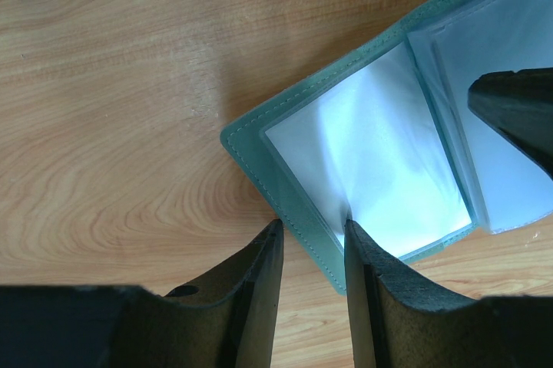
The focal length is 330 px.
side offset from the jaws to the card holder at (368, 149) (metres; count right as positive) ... 0.022
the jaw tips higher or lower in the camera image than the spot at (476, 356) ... higher
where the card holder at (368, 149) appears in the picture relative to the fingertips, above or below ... above
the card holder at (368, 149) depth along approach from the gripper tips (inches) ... 0.6
